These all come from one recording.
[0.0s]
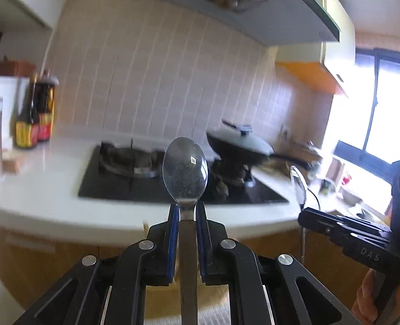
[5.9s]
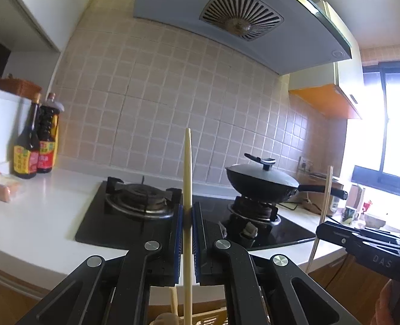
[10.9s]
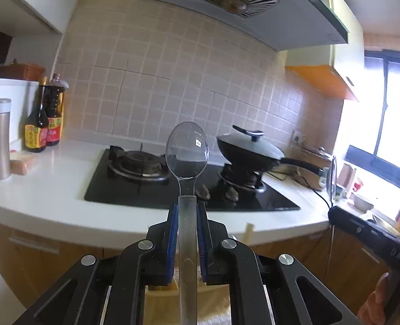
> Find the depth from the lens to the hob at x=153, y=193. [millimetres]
480 millimeters.
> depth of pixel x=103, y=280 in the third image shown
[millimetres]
60 millimeters.
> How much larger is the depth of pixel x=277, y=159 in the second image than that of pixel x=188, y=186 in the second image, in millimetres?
923 millimeters.
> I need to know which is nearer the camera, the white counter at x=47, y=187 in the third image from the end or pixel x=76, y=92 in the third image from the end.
The white counter at x=47, y=187 in the third image from the end.
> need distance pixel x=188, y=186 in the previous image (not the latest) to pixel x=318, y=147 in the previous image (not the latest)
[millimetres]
1422 millimeters.
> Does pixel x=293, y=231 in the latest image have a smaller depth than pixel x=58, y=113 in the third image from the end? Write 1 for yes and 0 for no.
1
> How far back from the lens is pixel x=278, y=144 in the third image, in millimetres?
1157 millimeters.
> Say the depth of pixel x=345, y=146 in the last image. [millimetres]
1187 millimeters.
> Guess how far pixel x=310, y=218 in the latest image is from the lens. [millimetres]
573 millimeters.
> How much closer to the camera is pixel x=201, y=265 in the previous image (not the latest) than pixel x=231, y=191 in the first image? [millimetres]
562 millimeters.
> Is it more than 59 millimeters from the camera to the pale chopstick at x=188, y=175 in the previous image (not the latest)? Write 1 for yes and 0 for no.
1
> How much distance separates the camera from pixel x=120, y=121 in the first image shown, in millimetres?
795 millimeters.
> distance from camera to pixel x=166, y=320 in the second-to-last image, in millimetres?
127 millimeters.
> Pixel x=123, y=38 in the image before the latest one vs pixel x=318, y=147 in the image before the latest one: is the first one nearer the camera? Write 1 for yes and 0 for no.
1
